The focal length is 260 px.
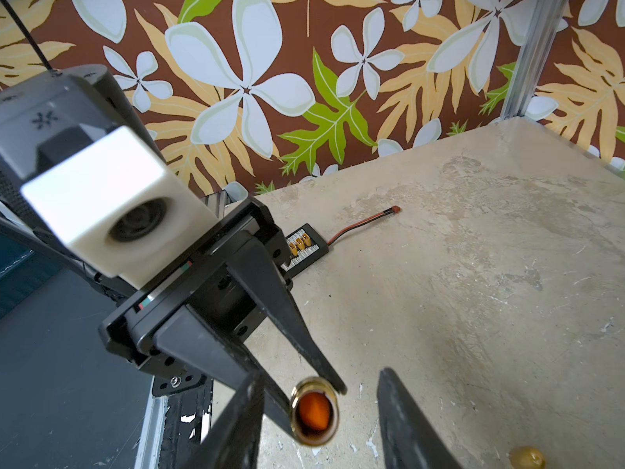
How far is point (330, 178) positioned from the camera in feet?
1.925

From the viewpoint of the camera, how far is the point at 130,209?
0.075 meters

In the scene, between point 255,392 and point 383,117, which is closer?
point 255,392

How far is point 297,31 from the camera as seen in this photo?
44.8 cm

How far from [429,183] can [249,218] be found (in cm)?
45.5

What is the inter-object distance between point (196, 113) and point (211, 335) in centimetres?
49.2

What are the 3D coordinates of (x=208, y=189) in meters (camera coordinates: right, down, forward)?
(-0.243, -0.098, 0.623)

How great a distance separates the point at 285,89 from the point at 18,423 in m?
0.630

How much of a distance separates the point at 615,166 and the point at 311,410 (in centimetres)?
69.9

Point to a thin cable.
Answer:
[363, 222]

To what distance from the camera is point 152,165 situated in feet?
0.247

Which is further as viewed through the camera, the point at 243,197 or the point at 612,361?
the point at 243,197

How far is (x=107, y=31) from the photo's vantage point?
1.310 ft

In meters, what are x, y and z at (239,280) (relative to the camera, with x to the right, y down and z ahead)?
(-0.037, 0.021, 0.133)

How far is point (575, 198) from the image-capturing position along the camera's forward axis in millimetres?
424

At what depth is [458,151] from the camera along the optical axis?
1.834 feet

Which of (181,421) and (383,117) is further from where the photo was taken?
(383,117)

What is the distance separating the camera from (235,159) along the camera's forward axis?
585 mm

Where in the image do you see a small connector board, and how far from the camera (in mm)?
[306, 247], 457 mm
